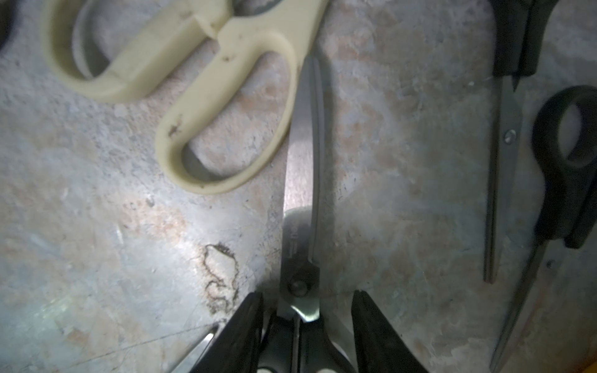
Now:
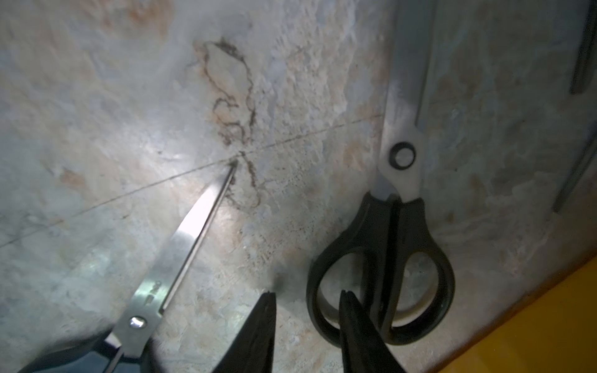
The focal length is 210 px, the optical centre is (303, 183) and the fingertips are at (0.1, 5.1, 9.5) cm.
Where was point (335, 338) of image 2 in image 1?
out of view
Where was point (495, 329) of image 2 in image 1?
out of view
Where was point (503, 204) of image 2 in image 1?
[446, 364]
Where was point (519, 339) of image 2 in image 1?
out of view
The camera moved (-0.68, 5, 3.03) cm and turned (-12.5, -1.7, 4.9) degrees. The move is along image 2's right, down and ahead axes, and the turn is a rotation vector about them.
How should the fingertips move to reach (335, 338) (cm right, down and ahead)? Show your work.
In image 1: out of view, so can't triangulate
Depth ~ 10.6 cm
Right of the camera ~ 1.6 cm
Down from the camera ~ 7.3 cm
From the fingertips = (right, down, depth) - fingertips = (1.6, 7.3, 10.6) - (0.1, 5.1, 9.5) = (1.5, 2.2, 1.1) cm
Between the fingers? no
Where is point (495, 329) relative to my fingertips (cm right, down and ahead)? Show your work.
In image 1: out of view, so can't triangulate
Depth ~ 12.0 cm
Right of the camera ~ 11.0 cm
Down from the camera ~ 7.8 cm
From the fingertips = (right, down, depth) - fingertips = (11.0, 7.8, 12.0) - (0.1, 5.1, 9.5) = (10.9, 2.7, 2.5) cm
Between the fingers? no
